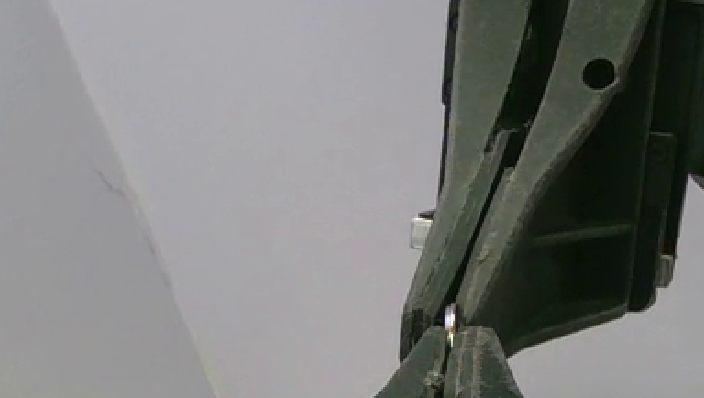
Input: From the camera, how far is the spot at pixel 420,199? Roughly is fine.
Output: 81 centimeters
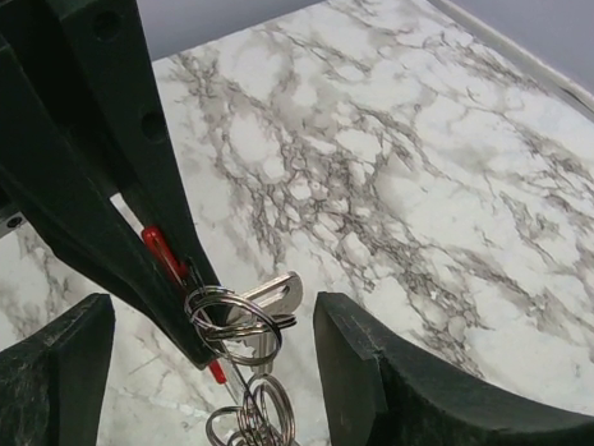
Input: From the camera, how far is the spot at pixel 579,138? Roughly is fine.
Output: 65 centimeters
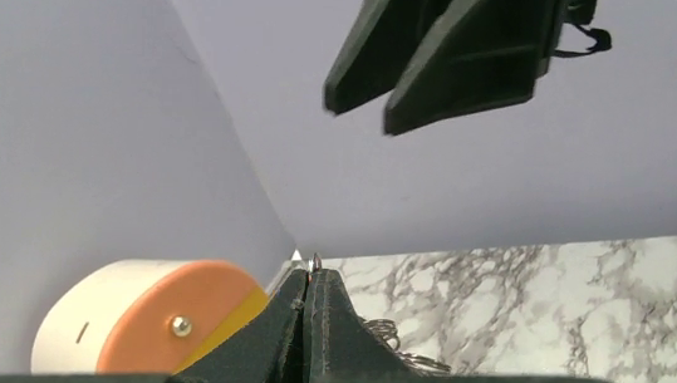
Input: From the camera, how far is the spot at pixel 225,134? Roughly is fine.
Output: 94 centimeters
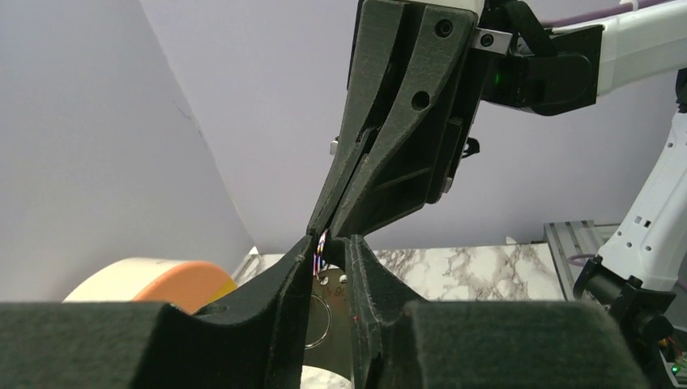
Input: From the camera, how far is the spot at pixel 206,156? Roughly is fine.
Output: 87 centimeters
